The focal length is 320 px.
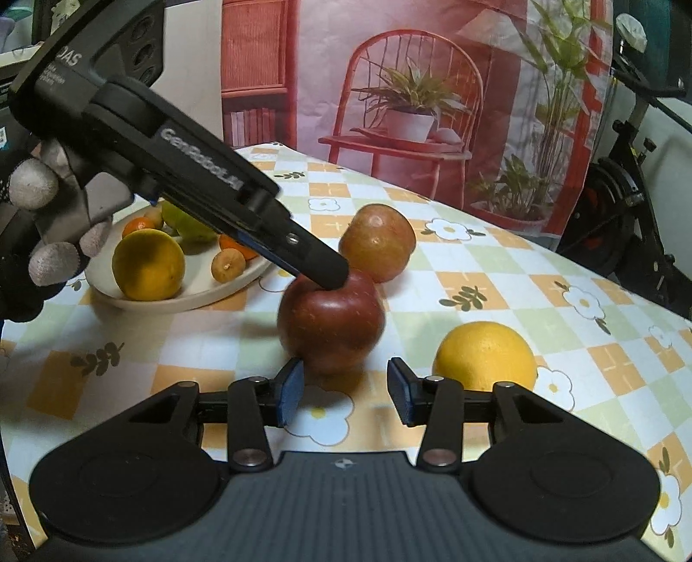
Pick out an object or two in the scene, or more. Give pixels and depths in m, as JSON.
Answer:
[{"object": "checked tablecloth", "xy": [497, 276], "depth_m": 0.293}, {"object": "larger orange", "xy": [149, 263], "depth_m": 0.195}]

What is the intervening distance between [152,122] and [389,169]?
2.900 feet

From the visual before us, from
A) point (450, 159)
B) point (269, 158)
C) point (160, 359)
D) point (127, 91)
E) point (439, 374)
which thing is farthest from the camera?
point (450, 159)

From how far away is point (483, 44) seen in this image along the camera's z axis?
65.4 centimetres

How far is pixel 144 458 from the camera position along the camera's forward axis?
48 mm

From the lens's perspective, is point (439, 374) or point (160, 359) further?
point (160, 359)

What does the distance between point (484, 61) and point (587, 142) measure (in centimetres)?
50.1

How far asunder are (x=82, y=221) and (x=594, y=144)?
4.365 ft

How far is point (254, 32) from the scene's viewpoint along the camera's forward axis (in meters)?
0.614

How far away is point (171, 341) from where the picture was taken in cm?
20.0

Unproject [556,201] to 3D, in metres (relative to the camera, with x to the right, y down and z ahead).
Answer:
(0.775, -0.306, 0.965)

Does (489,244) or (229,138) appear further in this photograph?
(229,138)

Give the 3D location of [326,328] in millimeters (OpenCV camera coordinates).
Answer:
(-8, 20, 150)

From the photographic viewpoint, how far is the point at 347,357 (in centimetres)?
15.9

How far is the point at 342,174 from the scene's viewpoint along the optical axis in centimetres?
49.1

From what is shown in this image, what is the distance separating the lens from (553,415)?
6.5 centimetres

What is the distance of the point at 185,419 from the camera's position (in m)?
0.068

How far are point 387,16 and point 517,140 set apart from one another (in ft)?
1.792
